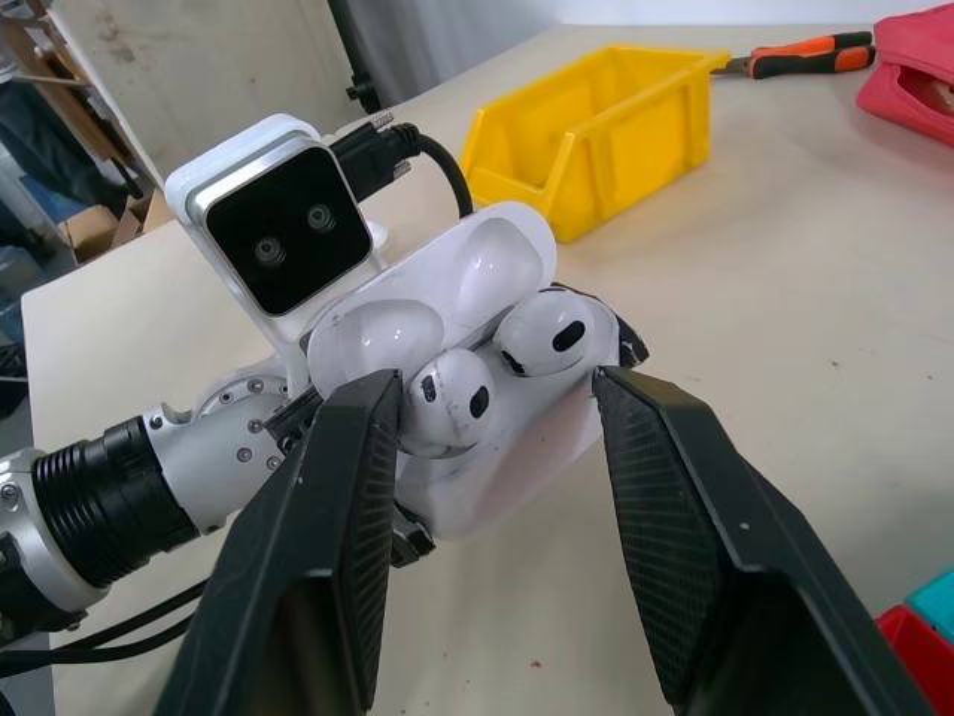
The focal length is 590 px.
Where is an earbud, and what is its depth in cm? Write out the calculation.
Position in the image: (541, 339)
Opposite edges: (502, 355), (590, 311)
Size in pixels = sqrt((590 - 502)^2 + (355 - 311)^2) = 98 px
Physical size: about 1.8 cm
Distance from the camera = focal length * physical size / size in pixels = 590 * 1.8 / 98 = 10.8 cm
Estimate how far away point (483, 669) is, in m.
0.211
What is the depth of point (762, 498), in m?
0.063
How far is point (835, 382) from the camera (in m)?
0.261
